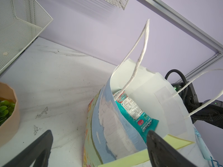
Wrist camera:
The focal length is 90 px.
[request] I'm trying to tell which is farther from the camera, the teal packet at (132, 109) or the surface at (147, 10).
[reply] the surface at (147, 10)
[request] whats closer to the camera the surface at (208, 31) or the surface at (33, 58)
[reply] the surface at (33, 58)
[request] Less than 40 in from the camera: is that where the surface at (200, 9) is? Return a boolean.
[reply] true
